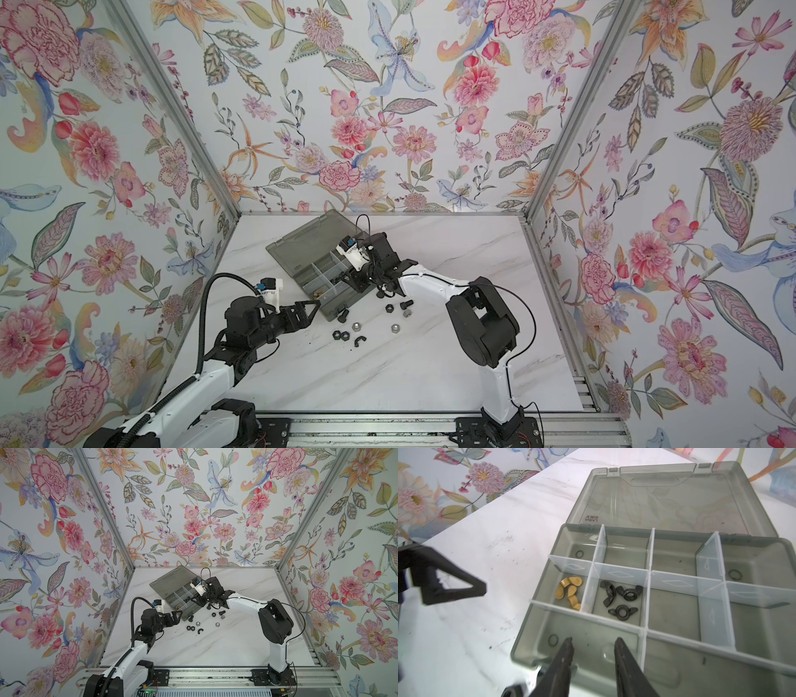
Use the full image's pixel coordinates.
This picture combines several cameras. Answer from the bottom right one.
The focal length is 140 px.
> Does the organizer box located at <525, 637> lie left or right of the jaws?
left
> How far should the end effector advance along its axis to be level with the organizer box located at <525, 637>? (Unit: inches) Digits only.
2.5
